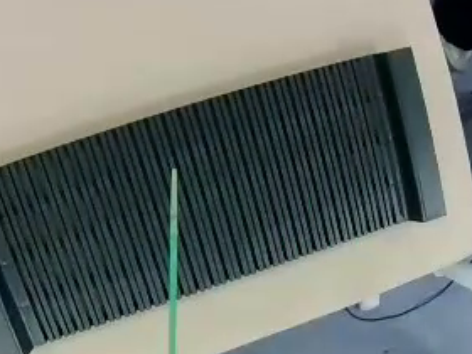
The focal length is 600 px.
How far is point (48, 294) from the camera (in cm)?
58.2
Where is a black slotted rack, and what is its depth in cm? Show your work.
Pixel: (295, 184)
Endpoints: (166, 112), (225, 283)
Apparent size = √((225 - 166)² + (283 - 112)²) = 181 px
Actual size ≈ 17.7 cm
Depth = focal length · actual size / apparent size = 600 · 17.7 / 181 = 58.7 cm
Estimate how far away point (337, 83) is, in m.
0.564
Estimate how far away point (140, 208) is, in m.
0.572
